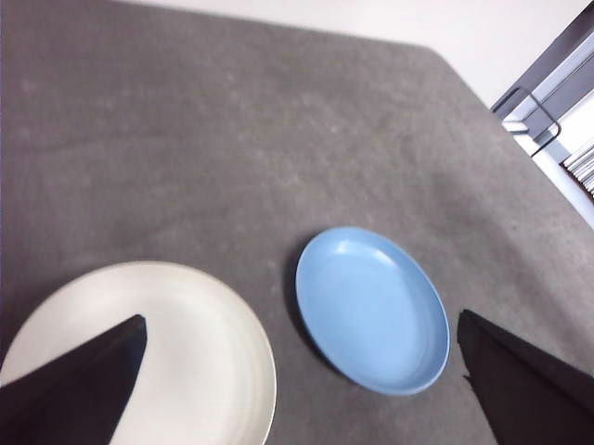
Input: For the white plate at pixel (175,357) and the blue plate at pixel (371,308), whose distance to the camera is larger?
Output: blue plate
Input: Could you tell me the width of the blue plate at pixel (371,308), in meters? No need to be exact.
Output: 0.20
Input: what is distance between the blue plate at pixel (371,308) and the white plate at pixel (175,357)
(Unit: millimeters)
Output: 230
